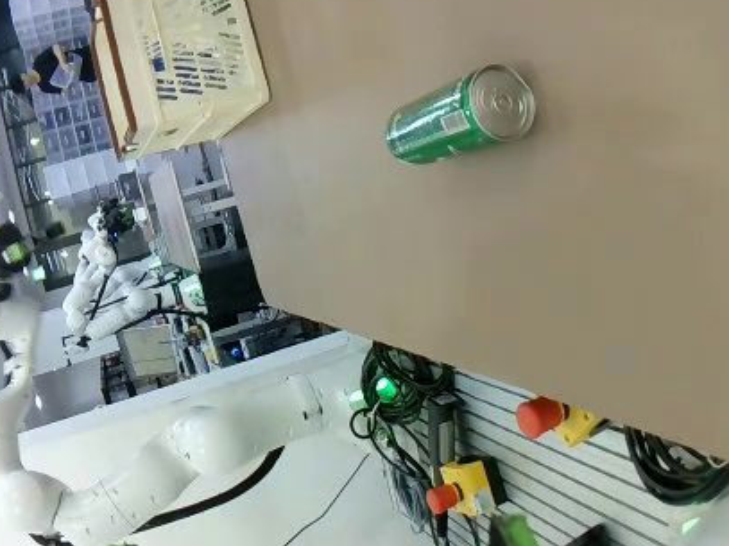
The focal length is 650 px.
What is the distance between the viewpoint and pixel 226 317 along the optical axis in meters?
3.041

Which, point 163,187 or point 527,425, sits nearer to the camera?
point 527,425

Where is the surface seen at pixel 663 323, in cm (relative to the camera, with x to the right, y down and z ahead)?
(18.4, 2.8, 36.9)

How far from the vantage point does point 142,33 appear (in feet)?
2.681

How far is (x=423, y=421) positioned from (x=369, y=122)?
54.2 cm

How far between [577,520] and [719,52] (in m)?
0.619

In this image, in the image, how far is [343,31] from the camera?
2.103 feet

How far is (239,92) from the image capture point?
2.905 feet

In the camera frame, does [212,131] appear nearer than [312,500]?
Yes

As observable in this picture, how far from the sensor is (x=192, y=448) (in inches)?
39.07

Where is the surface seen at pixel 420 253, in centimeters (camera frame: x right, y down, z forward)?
(5.5, -2.0, 63.9)

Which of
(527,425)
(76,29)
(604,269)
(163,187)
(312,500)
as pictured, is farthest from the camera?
(76,29)

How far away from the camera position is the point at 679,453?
20.69 inches

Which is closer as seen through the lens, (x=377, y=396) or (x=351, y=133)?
(x=351, y=133)

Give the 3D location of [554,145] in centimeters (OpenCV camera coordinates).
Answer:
(12.8, -8.6, 42.0)

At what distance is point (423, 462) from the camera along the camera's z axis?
1045 millimetres

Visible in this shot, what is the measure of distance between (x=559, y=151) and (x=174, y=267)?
10.178 ft

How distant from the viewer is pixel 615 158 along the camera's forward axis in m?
0.372

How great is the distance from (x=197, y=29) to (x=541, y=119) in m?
0.604

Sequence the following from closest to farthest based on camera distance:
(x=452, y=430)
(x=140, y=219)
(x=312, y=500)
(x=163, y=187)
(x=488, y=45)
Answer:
(x=488, y=45)
(x=452, y=430)
(x=312, y=500)
(x=163, y=187)
(x=140, y=219)

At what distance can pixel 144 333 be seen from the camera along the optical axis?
351.3cm

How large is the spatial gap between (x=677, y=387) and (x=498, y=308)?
193mm

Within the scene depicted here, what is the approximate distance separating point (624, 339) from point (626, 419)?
2.38 inches
